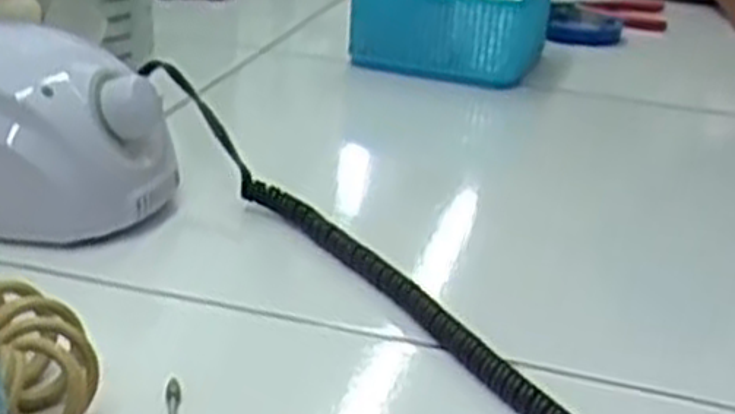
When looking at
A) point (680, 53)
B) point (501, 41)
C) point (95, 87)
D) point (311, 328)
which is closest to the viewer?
point (311, 328)

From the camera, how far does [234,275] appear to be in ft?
1.815

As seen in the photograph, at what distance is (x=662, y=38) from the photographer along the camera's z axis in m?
0.946

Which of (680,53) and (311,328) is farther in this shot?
(680,53)

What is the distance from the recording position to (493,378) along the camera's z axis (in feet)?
1.290

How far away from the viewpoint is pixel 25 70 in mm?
491

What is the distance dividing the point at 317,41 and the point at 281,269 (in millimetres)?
745

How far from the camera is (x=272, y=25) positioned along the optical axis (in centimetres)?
105.6

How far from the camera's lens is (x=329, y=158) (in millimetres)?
1058

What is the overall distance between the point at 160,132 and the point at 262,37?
57.9 centimetres

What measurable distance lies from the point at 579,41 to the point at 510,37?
154 millimetres

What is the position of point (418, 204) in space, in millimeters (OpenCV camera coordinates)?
(47, -3, 998)

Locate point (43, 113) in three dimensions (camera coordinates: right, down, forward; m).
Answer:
(-0.139, -0.040, 0.463)

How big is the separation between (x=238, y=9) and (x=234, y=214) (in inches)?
20.37

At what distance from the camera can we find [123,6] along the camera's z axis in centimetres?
67.6

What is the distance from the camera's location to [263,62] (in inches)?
38.48

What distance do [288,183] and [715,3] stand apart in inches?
17.53

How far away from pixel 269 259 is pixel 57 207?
10.8 cm

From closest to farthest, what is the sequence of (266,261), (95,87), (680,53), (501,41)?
1. (95,87)
2. (266,261)
3. (501,41)
4. (680,53)

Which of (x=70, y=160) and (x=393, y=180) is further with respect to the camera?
(x=393, y=180)

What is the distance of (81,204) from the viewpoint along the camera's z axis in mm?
474

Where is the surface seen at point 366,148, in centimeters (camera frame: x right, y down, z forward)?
(-0.1, -4.9, 91.9)

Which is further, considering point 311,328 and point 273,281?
point 273,281
